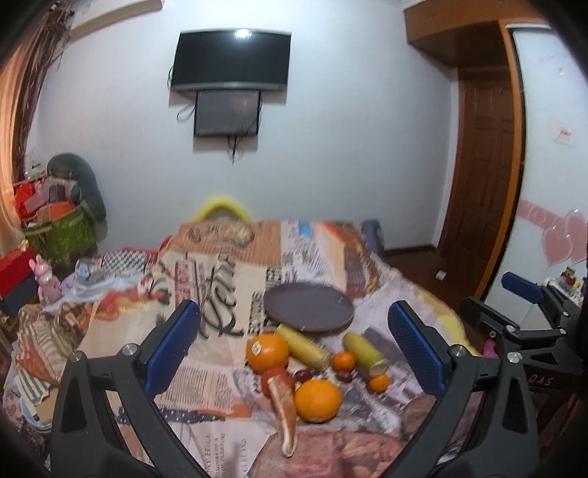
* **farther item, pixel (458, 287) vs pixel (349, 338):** Pixel (458, 287)
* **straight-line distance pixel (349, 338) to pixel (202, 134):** 1277 mm
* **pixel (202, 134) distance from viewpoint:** 1148 mm
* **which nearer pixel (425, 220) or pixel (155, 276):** Pixel (155, 276)
